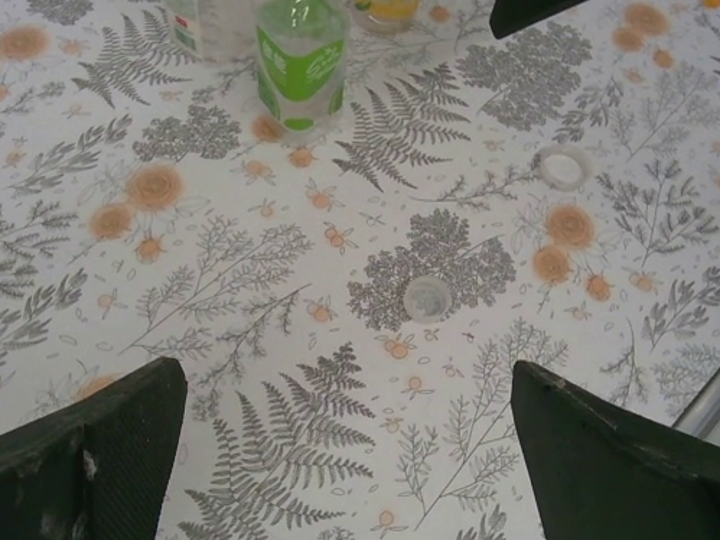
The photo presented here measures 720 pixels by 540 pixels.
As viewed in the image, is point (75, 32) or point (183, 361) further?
point (75, 32)

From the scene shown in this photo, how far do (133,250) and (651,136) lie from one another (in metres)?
0.448

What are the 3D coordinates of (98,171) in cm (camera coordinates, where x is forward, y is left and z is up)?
(43.1, 20.1, 7.6)

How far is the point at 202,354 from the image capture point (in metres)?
0.373

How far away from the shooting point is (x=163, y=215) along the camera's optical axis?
419mm

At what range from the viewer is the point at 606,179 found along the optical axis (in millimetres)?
484

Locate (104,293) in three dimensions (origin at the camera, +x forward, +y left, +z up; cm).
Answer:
(38.5, 17.8, -1.7)

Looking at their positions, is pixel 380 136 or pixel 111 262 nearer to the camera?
pixel 111 262

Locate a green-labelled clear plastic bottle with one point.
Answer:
(300, 45)

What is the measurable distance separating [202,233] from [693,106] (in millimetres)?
459

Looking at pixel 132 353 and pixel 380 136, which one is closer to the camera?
pixel 132 353

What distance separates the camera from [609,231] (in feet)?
1.505

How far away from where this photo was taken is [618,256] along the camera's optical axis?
0.449 metres

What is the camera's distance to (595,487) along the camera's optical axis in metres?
0.102

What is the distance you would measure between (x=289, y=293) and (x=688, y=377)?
0.960 ft

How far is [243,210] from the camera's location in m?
0.430

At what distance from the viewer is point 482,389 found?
385 mm
